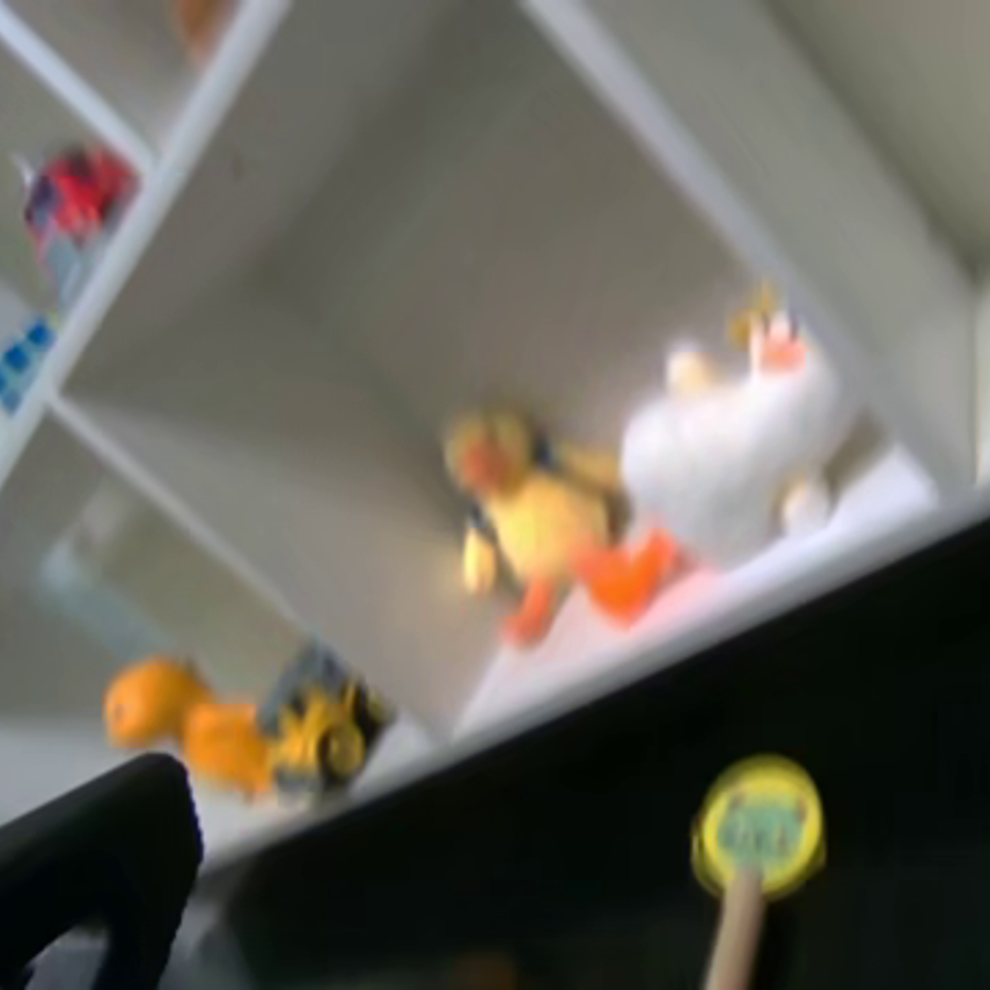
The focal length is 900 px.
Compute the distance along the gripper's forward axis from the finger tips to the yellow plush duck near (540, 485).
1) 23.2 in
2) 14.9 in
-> 2
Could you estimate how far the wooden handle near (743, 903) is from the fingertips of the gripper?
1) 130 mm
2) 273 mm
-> 2
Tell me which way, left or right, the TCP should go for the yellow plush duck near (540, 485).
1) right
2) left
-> 2
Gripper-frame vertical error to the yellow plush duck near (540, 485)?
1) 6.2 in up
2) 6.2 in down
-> 2
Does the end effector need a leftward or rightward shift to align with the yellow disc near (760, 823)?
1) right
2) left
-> 1
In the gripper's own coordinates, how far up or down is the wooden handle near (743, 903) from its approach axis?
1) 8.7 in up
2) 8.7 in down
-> 2
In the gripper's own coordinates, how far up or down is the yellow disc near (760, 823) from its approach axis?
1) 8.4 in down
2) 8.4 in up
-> 1
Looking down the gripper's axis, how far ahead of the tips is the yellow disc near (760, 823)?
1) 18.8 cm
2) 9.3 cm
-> 1
